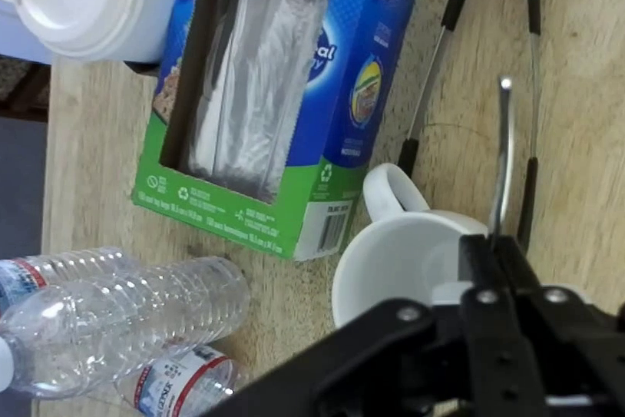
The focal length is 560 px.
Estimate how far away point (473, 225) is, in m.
0.321
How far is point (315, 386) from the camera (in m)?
0.098
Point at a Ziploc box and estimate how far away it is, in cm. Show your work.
Pixel: (292, 227)
Edges: (163, 57), (382, 111)
Apparent size = √((382 − 163)² + (111 − 57)²) = 226 px
True size ≈ 14.8 cm
Depth = focal length × true size ÷ apparent size = 560 × 14.8 ÷ 226 = 36.7 cm
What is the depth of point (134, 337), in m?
0.333
